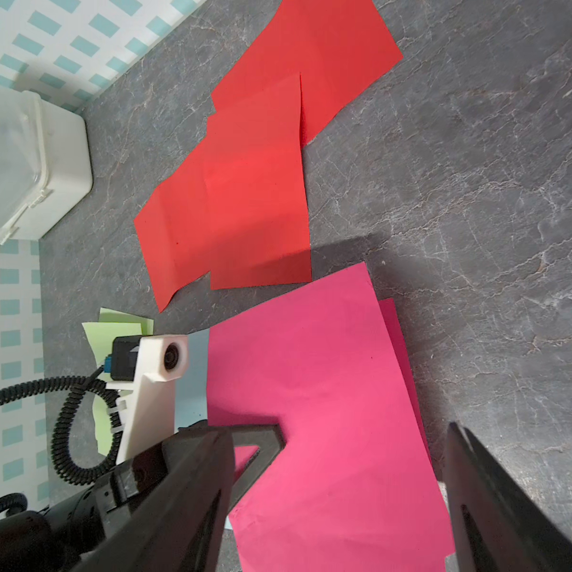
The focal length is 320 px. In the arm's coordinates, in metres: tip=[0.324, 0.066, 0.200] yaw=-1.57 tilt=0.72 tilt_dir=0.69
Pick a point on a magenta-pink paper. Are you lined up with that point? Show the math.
Magenta-pink paper: pixel (344, 505)
Where the gripper would land if it went straight down: (449, 360)
Gap right in the image ≈ -0.056 m
Gap up in the image ≈ -0.085 m
Image right, in the arm's axes = (cos(yaw), sin(yaw)) = (cos(-1.57), sin(-1.57)) = (0.001, -1.000)
Image up, in the arm's axes = (-sin(yaw), cos(yaw)) = (1.000, 0.001)
Move = gap right × image right + gap up × image up = -0.056 × (0.001, -1.000) + (-0.085) × (1.000, 0.001) = (-0.085, 0.056) m
New position = tip + move = (0.324, 0.066) + (-0.085, 0.056) = (0.239, 0.122) m
Length of the move = √((-0.085)² + 0.056²) = 0.102 m
Lined up (within 0.02 m)? 0.102 ≥ 0.02, so no
